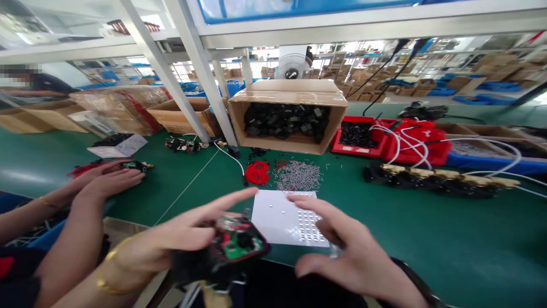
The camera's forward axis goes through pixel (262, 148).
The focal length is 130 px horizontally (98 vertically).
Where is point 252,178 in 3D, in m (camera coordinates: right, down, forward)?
(-0.035, 0.139, 0.458)

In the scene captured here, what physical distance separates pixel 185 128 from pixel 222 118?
386 mm

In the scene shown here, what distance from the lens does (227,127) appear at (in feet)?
1.72

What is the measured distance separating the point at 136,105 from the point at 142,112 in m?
0.05

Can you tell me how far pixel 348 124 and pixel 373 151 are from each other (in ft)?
0.68

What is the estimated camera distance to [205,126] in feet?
2.05

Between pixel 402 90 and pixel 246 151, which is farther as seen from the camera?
pixel 402 90

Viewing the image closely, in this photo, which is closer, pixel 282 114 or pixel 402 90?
pixel 282 114

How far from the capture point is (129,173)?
17.24 inches

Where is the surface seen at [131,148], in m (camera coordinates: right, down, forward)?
(-0.637, -0.003, 0.642)

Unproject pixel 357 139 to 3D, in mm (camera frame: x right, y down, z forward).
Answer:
(393, -51, 549)

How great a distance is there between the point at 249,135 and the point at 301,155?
0.29 m

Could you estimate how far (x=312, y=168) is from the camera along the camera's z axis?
19.43 inches

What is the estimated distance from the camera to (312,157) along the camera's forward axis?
0.55 m

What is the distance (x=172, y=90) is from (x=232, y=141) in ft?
1.00

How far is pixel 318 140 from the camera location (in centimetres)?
61.3

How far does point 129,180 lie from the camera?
0.44 m

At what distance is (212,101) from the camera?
0.42m

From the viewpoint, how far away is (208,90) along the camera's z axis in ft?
1.28

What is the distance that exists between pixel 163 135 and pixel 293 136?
0.74 metres
